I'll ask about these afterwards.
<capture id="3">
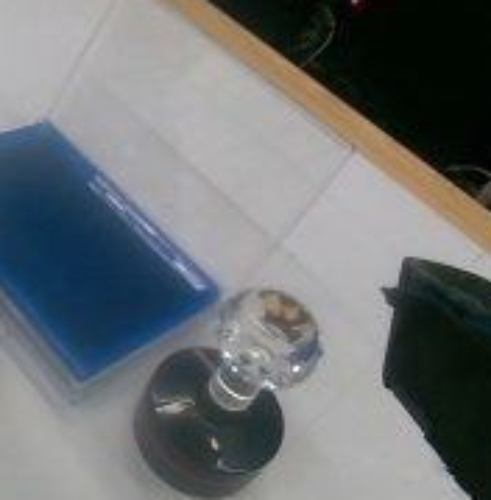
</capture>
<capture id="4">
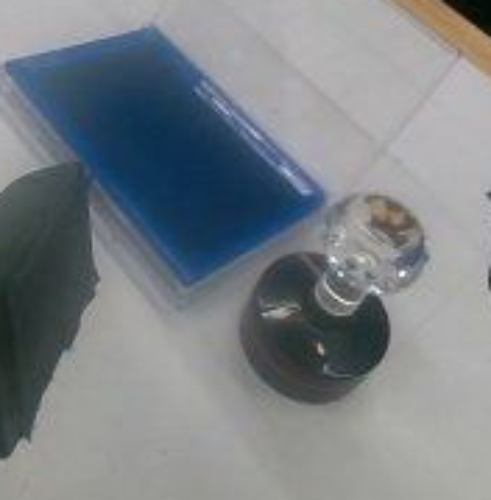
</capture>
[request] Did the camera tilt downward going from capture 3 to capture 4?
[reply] yes
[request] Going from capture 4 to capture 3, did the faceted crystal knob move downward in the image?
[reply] yes
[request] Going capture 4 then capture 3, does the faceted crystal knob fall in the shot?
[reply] yes
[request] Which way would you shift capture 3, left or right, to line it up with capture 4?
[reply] right
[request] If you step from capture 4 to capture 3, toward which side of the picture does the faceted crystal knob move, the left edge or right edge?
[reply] left edge
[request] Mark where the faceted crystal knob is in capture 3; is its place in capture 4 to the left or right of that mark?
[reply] right
